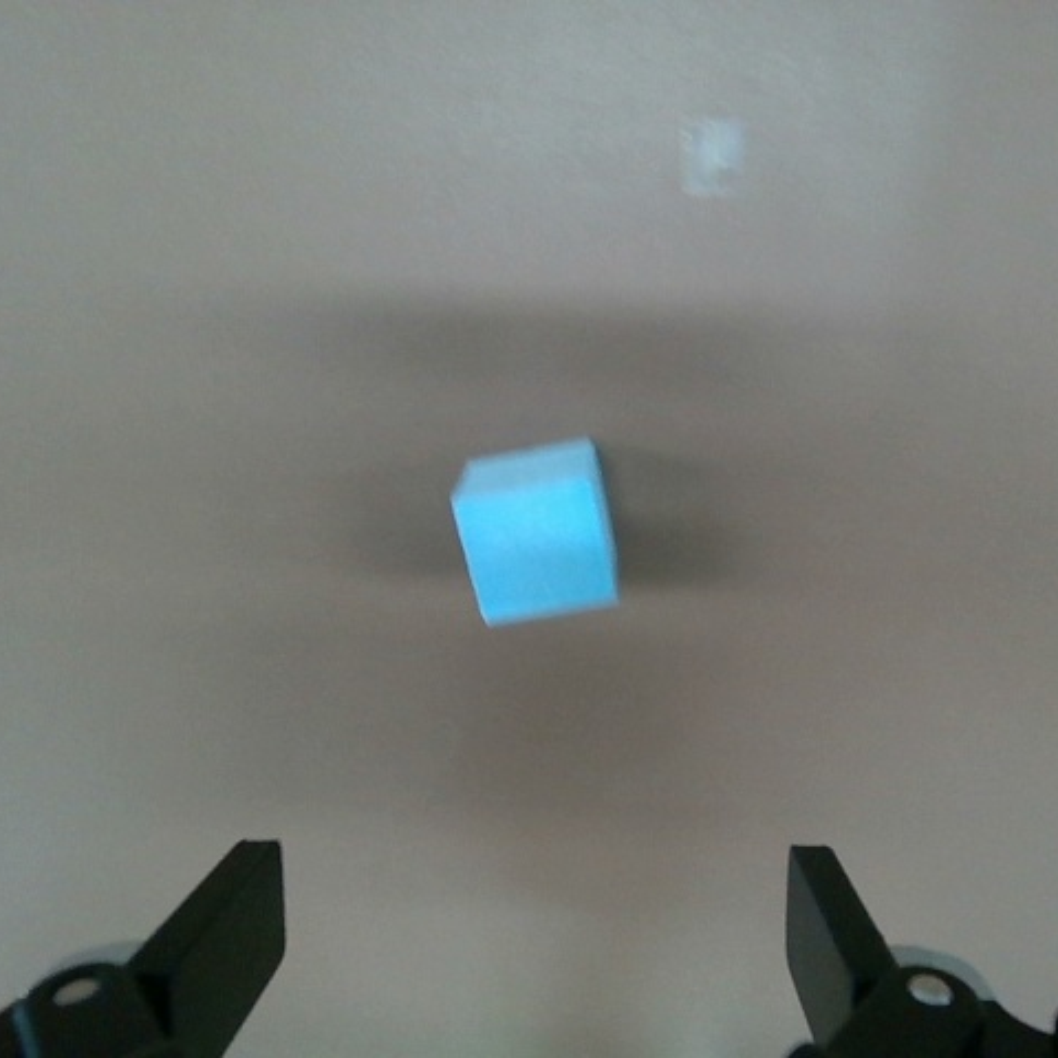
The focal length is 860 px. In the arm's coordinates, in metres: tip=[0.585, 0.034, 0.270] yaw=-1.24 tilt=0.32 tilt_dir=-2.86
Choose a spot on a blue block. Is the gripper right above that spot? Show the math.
Blue block: at (536, 530)
Going straight down, the gripper lands at: (576, 476)
Error right in the image ≈ -0.017 m
Error up in the image ≈ -0.022 m
Image right, in the arm's axes = (cos(yaw), sin(yaw)) = (cos(-1.24), sin(-1.24)) = (0.325, -0.946)
Image up, in the arm's axes = (-sin(yaw), cos(yaw)) = (0.946, 0.325)
Move = error right × image right + error up × image up = -0.017 × (0.325, -0.946) + (-0.022) × (0.946, 0.325) = (-0.026, 0.009) m
Target = tip + move = (0.585, 0.034) + (-0.026, 0.009) = (0.559, 0.043) m
Distance to move = √((-0.026)² + 0.009²) = 0.028 m
Lined up (within 0.02 m)? 0.028 ≥ 0.02, so no
